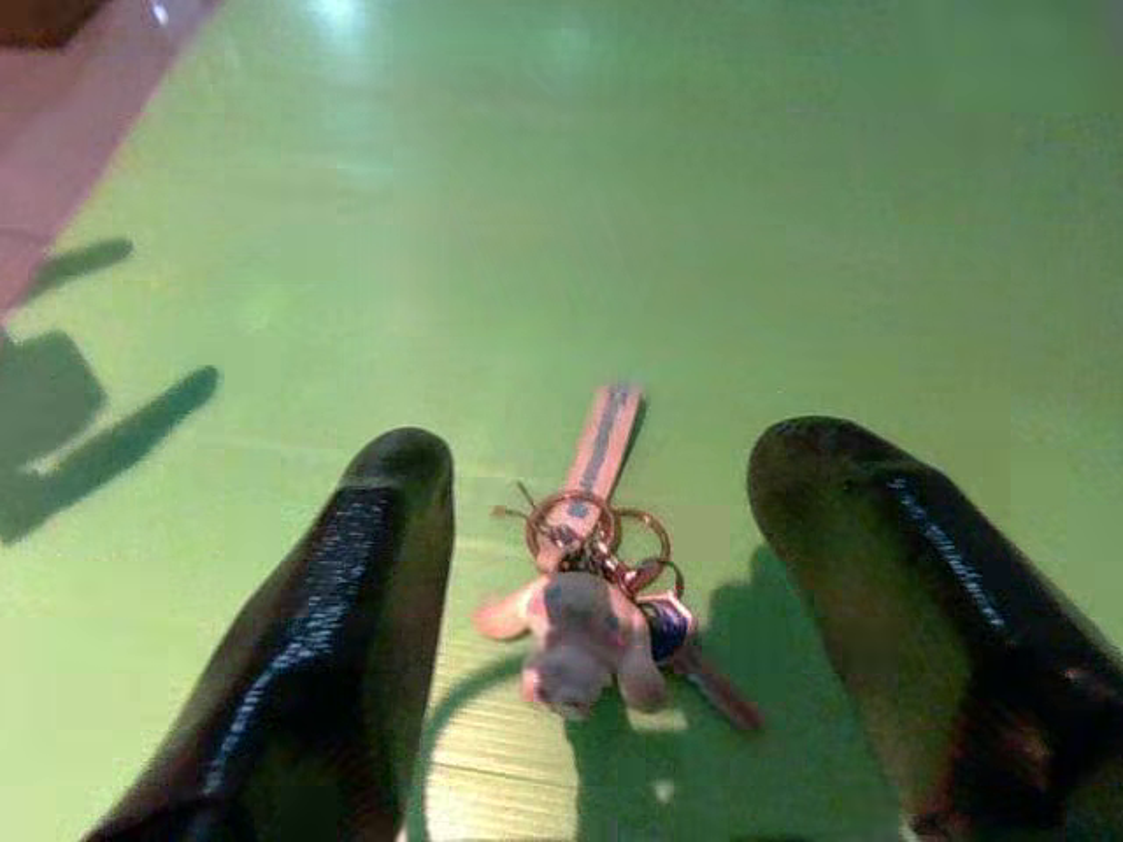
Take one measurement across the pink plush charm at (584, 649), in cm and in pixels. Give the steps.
Physical size ≈ 3.7 cm
Endpoints: (523, 682), (644, 618)
Size in the image = √((644 - 523)² + (682 - 618)²) = 137 px
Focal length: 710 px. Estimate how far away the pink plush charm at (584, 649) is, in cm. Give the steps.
Distance from the camera = focal length × physical size / size in the image = 710 × 3.7 / 137 = 19.2 cm
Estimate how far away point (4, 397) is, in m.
0.25
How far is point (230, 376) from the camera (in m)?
0.26
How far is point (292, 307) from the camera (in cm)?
27.2
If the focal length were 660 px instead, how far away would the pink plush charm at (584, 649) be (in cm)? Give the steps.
Distance from the camera = focal length × physical size / size in the image = 660 × 3.7 / 137 = 17.8 cm
